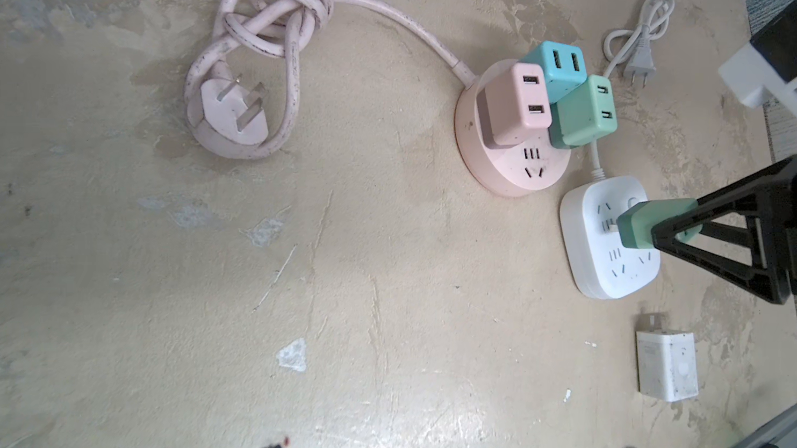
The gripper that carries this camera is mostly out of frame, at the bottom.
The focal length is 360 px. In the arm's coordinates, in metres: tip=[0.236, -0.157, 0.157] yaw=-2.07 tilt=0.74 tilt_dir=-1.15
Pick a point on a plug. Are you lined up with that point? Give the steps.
Plug: at (639, 230)
Going straight down, the gripper lands at: (330, 333)
Gap right in the picture: about 0.217 m
Gap up in the picture: about 0.061 m
Picture right, in the arm's axes = (cos(yaw), sin(yaw)) = (cos(-2.07), sin(-2.07)) = (-0.479, -0.878)
Picture up, in the arm's axes = (-sin(yaw), cos(yaw)) = (0.878, -0.479)
Move = gap right * picture right + gap up * picture up = 0.217 * (-0.479, -0.878) + 0.061 * (0.878, -0.479) = (-0.050, -0.220) m
New position = tip + move = (0.236, -0.157) + (-0.050, -0.220) = (0.186, -0.377) m
Distance to move = sqrt((-0.050)^2 + (-0.220)^2) = 0.226 m
Lined up (within 0.02 m)? 0.226 >= 0.02, so no
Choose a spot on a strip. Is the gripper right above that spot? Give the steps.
Strip: at (609, 273)
Going straight down, the gripper lands at: (330, 333)
Gap right in the picture: about 0.228 m
Gap up in the picture: about 0.030 m
Picture right, in the arm's axes = (cos(yaw), sin(yaw)) = (cos(-2.07), sin(-2.07)) = (-0.479, -0.878)
Picture up, in the arm's axes = (-sin(yaw), cos(yaw)) = (0.878, -0.479)
Move = gap right * picture right + gap up * picture up = 0.228 * (-0.479, -0.878) + 0.030 * (0.878, -0.479) = (-0.083, -0.215) m
New position = tip + move = (0.236, -0.157) + (-0.083, -0.215) = (0.153, -0.372) m
Distance to move = sqrt((-0.083)^2 + (-0.215)^2) = 0.230 m
Lined up (within 0.02 m)? 0.230 >= 0.02, so no
